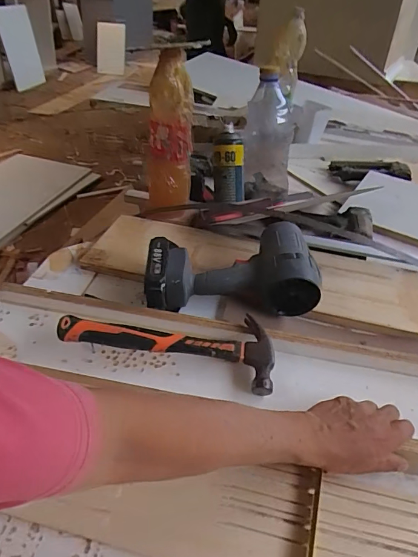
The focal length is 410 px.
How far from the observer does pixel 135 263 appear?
720 mm

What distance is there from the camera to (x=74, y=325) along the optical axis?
531 millimetres

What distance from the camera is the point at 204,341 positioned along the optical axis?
0.54 metres

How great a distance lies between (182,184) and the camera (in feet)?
2.72

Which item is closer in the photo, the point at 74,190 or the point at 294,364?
the point at 294,364

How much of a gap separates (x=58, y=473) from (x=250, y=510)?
0.836 ft

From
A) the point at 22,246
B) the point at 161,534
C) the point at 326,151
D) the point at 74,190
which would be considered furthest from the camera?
the point at 74,190

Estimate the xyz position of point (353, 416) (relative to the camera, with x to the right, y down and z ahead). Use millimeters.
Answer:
(155, 148, 444)

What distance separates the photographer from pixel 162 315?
589 mm

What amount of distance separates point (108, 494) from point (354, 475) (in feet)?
0.87

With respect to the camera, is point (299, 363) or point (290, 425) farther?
point (299, 363)

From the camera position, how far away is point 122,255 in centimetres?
73.4

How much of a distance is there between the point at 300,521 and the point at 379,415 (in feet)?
0.46

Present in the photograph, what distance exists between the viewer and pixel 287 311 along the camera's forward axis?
0.63 meters

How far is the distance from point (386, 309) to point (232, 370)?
292mm

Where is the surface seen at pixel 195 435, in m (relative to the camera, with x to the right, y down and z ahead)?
(-0.011, 0.125, 0.330)

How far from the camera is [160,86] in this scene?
70.4 centimetres

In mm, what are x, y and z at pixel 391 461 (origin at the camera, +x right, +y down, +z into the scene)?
(199, 200, 452)

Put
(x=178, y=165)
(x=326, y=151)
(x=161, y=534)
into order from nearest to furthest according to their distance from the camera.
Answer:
(x=161, y=534)
(x=178, y=165)
(x=326, y=151)

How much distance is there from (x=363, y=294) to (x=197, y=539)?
45.8 centimetres

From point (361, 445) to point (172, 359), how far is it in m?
0.25

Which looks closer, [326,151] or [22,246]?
[326,151]

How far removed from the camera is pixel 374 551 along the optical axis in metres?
0.40
